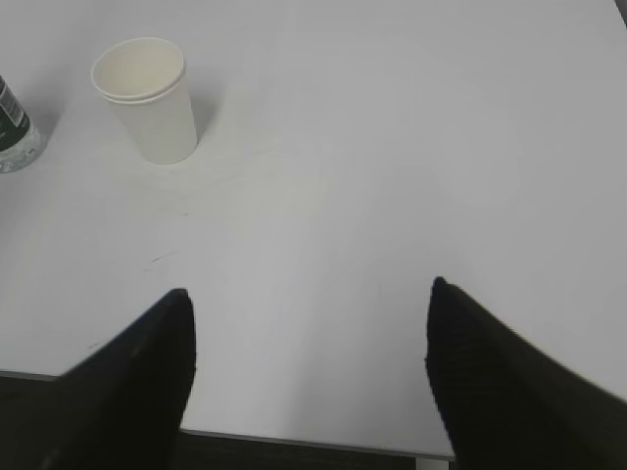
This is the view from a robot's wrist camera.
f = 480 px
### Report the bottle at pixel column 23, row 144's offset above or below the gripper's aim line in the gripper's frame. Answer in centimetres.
4.6cm down.

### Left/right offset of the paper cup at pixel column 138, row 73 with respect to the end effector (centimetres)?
13.9cm to the left.

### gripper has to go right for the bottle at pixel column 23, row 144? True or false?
False.

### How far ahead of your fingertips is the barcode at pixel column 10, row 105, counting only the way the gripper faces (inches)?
Roughly 12.4in.

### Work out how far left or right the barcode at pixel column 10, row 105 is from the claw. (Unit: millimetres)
246mm to the left.

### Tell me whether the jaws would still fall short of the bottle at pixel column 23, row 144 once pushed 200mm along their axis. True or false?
True.

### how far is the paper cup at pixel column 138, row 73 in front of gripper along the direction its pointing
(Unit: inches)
Roughly 12.8in.

